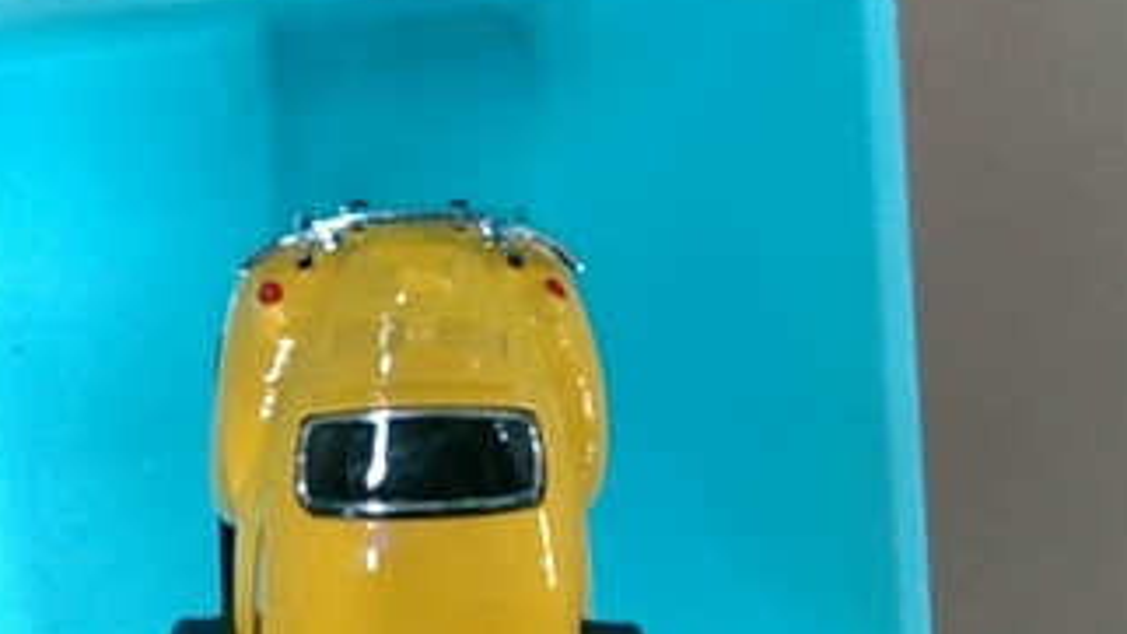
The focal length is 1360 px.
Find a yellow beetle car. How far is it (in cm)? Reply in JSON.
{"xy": [414, 380], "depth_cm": 14.5}
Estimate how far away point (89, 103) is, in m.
0.22
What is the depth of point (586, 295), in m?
0.25
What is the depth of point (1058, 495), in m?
0.30
